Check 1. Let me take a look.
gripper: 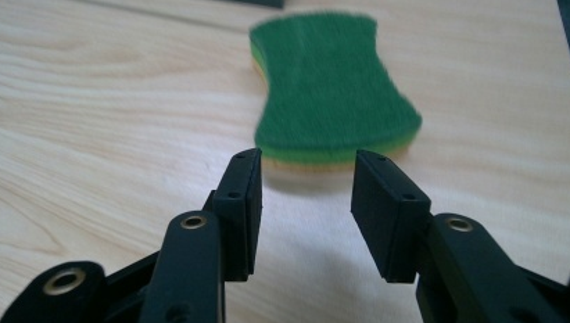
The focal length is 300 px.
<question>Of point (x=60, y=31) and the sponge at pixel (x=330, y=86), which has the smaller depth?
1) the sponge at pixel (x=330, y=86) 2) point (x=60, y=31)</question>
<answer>1)</answer>
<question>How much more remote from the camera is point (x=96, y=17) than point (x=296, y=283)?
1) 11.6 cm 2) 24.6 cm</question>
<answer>1)</answer>
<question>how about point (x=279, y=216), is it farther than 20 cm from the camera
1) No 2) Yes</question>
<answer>1)</answer>
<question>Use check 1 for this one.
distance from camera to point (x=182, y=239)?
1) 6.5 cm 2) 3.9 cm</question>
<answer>1)</answer>
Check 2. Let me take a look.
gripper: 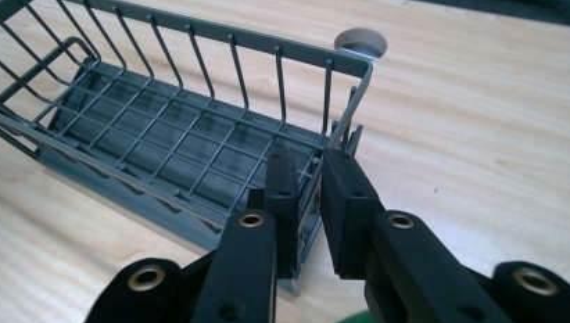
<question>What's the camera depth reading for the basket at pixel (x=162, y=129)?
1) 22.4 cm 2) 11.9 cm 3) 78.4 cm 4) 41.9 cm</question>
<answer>1)</answer>
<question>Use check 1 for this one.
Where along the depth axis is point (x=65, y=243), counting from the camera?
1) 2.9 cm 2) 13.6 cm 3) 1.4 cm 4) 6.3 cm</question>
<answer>2)</answer>
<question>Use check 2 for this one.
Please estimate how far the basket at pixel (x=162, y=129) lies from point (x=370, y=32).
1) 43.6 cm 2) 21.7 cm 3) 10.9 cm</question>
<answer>2)</answer>
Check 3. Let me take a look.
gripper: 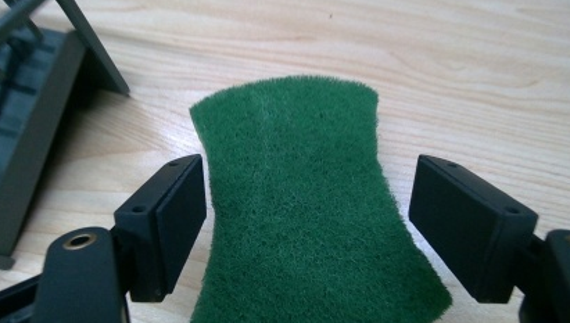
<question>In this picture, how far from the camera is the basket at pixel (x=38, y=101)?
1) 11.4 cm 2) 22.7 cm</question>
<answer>1)</answer>
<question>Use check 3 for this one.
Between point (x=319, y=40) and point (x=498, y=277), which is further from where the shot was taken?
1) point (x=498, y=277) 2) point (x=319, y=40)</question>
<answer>2)</answer>
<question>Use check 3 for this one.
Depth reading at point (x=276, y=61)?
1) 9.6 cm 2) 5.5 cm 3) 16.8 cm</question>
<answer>3)</answer>
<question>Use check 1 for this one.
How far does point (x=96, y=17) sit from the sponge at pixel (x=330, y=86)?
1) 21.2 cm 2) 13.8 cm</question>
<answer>1)</answer>
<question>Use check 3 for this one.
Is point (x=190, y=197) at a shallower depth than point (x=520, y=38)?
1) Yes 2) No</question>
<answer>1)</answer>
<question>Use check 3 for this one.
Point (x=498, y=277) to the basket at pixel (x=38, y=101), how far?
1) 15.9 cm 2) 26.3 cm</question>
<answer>1)</answer>
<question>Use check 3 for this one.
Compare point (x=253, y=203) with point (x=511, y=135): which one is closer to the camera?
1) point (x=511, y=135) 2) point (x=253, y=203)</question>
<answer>2)</answer>
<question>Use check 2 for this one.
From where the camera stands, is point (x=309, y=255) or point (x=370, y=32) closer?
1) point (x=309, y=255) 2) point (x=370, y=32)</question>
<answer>1)</answer>
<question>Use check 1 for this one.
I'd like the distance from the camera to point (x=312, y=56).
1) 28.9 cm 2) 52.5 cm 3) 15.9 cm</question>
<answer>3)</answer>
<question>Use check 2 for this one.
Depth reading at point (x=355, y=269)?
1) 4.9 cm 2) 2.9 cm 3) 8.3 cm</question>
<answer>3)</answer>
